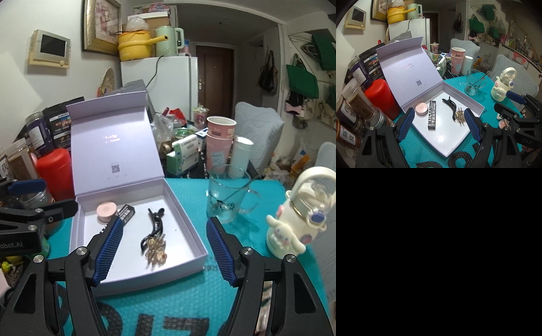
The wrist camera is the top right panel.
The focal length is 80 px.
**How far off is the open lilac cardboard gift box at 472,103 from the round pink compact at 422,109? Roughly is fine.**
About 8in.

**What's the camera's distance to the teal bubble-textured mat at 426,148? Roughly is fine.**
About 8in.

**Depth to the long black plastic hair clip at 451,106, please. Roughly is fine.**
About 13in.

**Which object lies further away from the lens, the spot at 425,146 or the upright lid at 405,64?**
The upright lid at 405,64.

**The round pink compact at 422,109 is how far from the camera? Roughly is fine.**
About 11in.

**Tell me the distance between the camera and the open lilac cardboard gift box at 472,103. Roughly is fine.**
About 12in.

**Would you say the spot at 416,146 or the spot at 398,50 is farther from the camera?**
The spot at 398,50.

